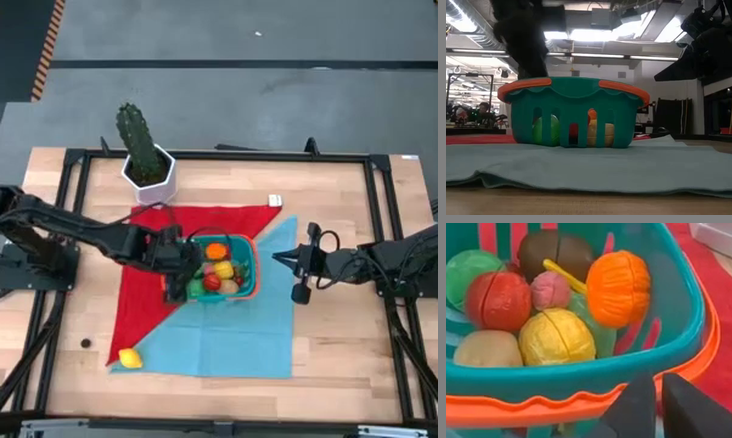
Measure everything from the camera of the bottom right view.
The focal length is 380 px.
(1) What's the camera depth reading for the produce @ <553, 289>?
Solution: around 26 centimetres
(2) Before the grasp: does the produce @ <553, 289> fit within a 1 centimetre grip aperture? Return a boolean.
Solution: false
